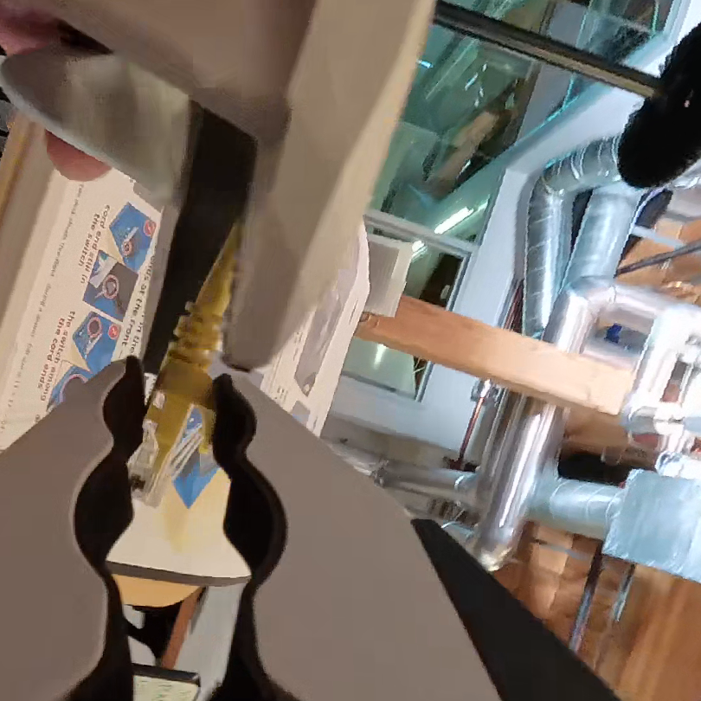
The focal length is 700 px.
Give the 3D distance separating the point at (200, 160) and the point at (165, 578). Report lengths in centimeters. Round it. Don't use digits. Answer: thirty-two centimetres
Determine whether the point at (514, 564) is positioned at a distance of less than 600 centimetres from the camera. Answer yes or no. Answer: yes
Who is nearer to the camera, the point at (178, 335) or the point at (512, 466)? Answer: the point at (178, 335)
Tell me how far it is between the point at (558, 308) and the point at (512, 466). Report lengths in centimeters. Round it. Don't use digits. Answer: seventy-one centimetres
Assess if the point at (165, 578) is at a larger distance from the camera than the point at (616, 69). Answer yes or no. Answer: no
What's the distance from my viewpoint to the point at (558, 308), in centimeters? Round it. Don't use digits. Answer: three hundred thirty-six centimetres
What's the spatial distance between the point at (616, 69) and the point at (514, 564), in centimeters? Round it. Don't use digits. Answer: three hundred nine centimetres
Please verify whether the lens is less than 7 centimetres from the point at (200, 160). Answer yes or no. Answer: no
